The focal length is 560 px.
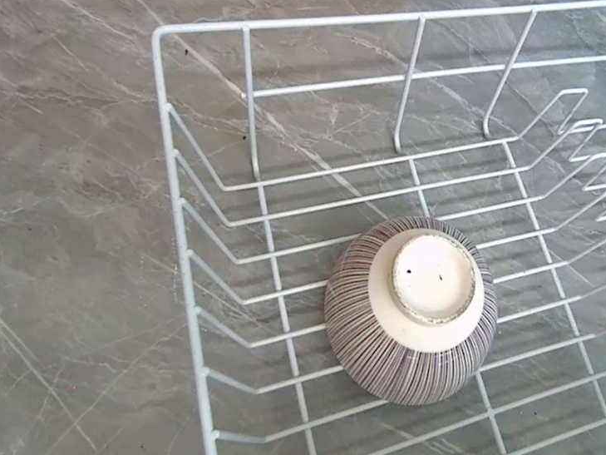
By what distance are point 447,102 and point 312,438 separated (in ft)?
0.881

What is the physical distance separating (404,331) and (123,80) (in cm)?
27.9

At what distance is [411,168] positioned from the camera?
426 millimetres

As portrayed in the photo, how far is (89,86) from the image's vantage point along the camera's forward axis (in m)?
0.442

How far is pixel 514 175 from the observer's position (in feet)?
1.391

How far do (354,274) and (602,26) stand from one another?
38.6cm

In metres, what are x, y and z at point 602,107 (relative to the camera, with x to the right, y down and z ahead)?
(0.276, -0.104, 0.468)

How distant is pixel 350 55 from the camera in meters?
0.469

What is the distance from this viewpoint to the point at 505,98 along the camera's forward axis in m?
0.463

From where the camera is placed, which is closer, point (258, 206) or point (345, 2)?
point (258, 206)

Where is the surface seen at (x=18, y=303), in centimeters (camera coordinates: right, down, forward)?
(-16.4, 4.1, 38.2)

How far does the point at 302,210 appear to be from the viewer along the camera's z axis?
412 mm

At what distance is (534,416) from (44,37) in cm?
43.7

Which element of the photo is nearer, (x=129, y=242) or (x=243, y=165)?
(x=129, y=242)

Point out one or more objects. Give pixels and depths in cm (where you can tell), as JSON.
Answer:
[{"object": "white wire dish rack", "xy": [417, 25]}, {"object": "upturned striped bowl", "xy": [411, 311], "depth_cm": 30.2}]

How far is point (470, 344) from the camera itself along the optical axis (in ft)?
1.035

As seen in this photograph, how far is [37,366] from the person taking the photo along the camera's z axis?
36.8cm

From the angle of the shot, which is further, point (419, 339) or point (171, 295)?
point (171, 295)
